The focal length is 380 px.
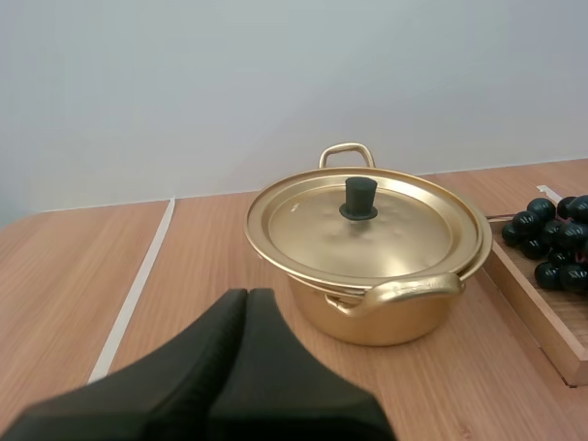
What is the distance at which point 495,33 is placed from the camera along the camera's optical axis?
41.1 cm

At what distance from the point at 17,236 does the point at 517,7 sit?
623mm

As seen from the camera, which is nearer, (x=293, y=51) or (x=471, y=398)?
(x=471, y=398)

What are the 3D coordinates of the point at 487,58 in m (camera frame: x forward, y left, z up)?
(0.424, -0.220, 0.184)

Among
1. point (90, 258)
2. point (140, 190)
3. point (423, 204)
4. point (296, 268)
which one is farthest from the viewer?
point (140, 190)

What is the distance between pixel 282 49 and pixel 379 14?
0.355 feet

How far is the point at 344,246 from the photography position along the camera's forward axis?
0.251 meters

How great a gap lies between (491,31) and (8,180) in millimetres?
600

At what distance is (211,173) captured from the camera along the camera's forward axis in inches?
18.96

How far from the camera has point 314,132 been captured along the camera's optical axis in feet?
1.509

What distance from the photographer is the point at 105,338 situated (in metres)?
0.299

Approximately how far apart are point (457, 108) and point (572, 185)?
0.533 ft

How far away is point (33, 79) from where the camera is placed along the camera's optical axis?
40.9cm

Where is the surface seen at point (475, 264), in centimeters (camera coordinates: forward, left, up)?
(23.7, -11.5, -2.8)

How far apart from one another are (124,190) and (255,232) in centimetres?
29.8

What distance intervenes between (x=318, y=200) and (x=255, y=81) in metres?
0.190

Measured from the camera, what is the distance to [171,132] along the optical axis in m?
0.449

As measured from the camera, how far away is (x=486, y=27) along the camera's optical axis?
1.337 feet

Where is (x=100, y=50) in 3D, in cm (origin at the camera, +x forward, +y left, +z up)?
(39.7, 20.5, 18.0)

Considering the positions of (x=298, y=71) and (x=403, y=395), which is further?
(x=298, y=71)

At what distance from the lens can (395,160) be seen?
486 millimetres

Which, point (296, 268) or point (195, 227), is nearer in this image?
point (296, 268)

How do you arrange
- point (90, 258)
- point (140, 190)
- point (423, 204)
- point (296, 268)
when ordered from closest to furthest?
point (296, 268), point (423, 204), point (90, 258), point (140, 190)
